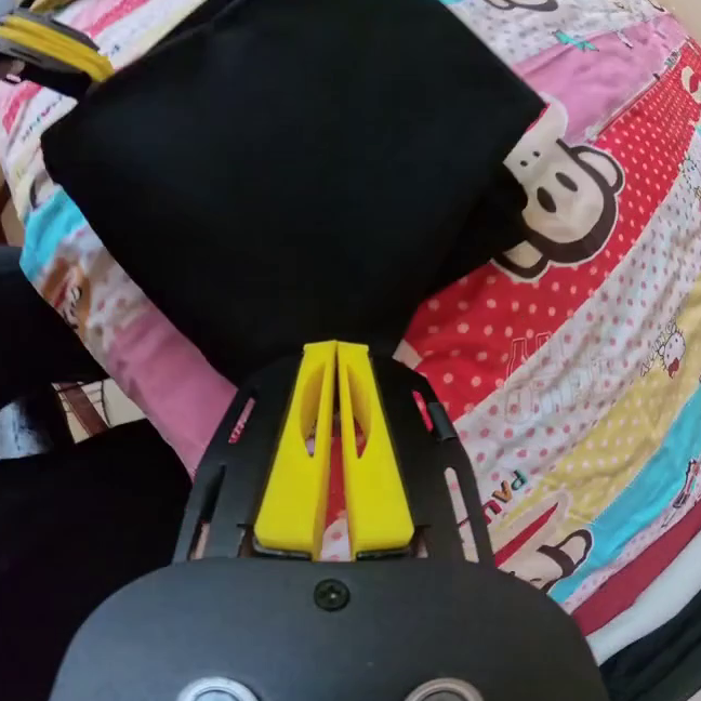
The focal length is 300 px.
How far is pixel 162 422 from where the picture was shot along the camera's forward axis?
16.2cm

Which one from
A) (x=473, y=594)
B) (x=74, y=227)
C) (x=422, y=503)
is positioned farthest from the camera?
(x=74, y=227)

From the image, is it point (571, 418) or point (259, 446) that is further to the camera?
point (571, 418)

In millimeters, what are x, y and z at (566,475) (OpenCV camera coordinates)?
(176, 98, 198)

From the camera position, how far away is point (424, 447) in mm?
78

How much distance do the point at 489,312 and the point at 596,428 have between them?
0.482ft

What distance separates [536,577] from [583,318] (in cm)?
22.9

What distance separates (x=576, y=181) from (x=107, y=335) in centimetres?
36.2

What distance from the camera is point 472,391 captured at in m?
0.183

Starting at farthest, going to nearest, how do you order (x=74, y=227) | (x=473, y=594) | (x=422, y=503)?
1. (x=74, y=227)
2. (x=422, y=503)
3. (x=473, y=594)

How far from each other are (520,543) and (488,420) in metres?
0.124

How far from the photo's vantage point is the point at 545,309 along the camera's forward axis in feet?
0.610

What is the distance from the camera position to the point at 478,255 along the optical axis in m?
0.178

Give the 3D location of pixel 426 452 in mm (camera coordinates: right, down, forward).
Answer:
(21, 27, 77)

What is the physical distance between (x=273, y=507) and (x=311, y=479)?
0.038 feet

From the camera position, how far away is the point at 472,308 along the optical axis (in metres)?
0.180

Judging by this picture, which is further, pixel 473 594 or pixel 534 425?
pixel 534 425

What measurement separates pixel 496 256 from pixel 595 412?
0.150 metres

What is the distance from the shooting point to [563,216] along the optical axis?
0.182 m

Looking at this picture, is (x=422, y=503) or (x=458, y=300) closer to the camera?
(x=422, y=503)

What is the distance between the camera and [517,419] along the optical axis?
188 millimetres

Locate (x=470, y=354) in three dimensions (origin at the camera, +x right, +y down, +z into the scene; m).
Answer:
(0.075, 0.002, 0.182)

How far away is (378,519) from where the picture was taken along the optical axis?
0.061m
